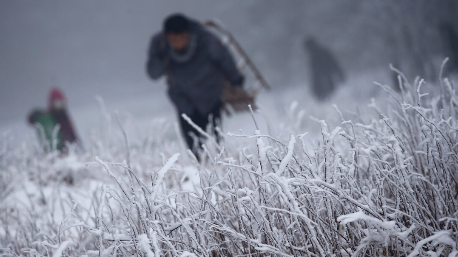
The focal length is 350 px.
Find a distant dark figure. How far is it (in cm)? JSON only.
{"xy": [192, 71], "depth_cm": 356.5}
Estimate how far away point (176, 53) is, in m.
3.494
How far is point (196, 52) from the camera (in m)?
3.521
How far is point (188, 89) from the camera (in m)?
3.594
